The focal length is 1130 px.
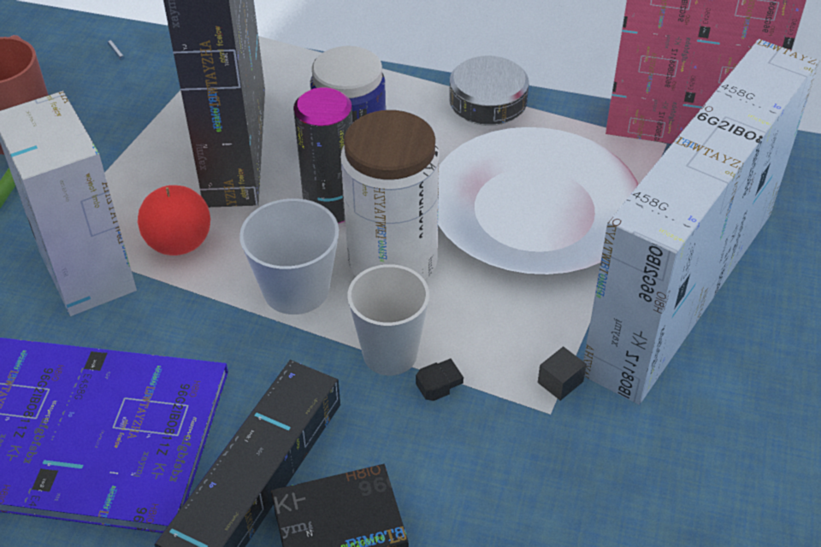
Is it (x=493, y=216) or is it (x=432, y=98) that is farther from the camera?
(x=432, y=98)

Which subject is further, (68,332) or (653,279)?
(68,332)

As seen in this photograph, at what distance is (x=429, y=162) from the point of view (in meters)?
0.96

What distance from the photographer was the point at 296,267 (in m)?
0.97

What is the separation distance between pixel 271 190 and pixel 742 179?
47.0 centimetres

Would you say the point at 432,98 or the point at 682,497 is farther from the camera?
the point at 432,98

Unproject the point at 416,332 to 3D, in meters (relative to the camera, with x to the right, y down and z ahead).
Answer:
(0.005, 0.050, 0.946)

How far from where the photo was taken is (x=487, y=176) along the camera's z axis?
1.15m

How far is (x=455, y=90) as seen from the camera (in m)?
1.20

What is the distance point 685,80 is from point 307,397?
0.51 meters

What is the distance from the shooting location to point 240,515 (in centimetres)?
84.7

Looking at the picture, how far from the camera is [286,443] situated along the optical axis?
0.89 metres

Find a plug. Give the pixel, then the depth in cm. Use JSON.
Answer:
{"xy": [438, 379], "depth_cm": 95.7}

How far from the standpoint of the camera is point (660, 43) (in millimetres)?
1103

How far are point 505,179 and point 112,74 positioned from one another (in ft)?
1.54

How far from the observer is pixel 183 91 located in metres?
1.02

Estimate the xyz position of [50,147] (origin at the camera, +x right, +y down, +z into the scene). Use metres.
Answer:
(-0.297, -0.104, 0.932)

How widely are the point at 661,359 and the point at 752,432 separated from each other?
0.311 feet
